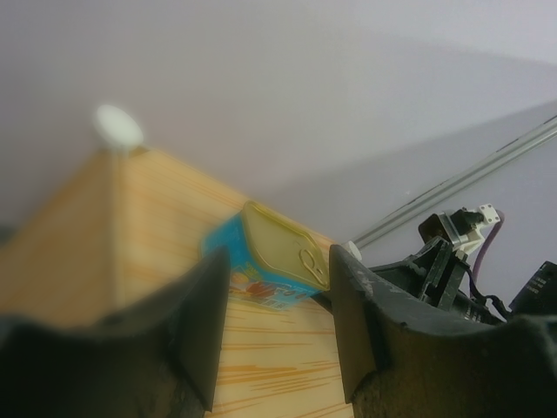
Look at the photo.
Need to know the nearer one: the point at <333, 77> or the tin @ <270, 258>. the tin @ <270, 258>
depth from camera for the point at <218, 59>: 0.377 m
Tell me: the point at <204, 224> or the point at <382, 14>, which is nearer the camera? the point at <204, 224>
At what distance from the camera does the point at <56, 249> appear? 0.234 m
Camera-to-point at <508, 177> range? 0.756 m
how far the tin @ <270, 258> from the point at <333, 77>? 0.315 m
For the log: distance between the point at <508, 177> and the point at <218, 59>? 0.699 m
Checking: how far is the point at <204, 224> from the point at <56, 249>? 0.103 m
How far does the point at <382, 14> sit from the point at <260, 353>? 0.388 m
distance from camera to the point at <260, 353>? 0.237 m
